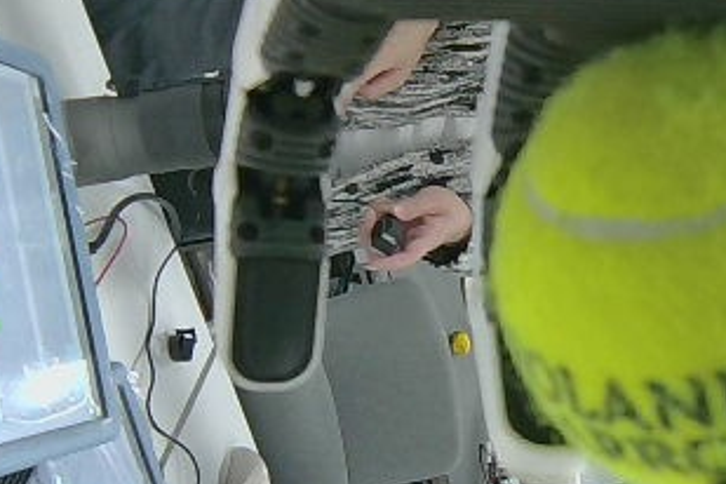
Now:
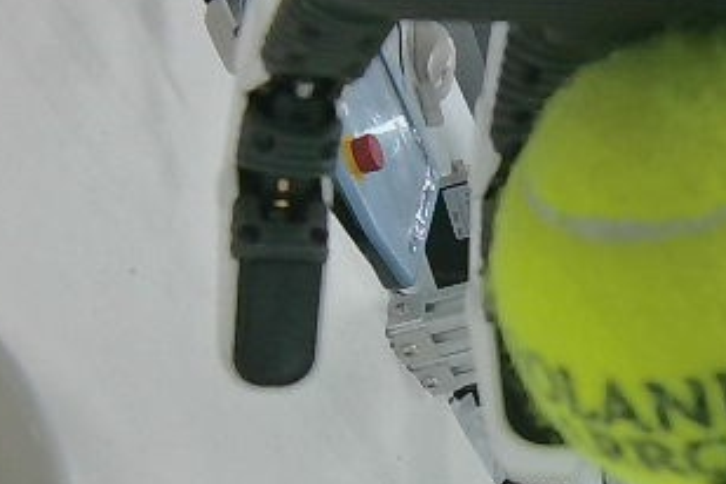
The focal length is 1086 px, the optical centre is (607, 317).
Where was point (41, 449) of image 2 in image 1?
out of view
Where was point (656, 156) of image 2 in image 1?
moved
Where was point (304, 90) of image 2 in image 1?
on the gripper
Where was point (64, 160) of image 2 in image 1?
out of view
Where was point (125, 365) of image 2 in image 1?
out of view
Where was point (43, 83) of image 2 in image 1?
out of view
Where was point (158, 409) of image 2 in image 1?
out of view
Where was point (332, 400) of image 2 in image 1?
out of view
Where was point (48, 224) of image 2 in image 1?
out of view
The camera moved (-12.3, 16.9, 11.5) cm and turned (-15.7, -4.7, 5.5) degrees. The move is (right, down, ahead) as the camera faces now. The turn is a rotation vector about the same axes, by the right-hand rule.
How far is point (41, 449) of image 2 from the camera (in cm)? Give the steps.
In image 1: out of view, so can't triangulate
Depth by eye ≈ 22.5 cm
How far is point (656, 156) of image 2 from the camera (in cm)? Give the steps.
In image 1: it moved, so can't triangulate
Depth by eye ≈ 10.8 cm
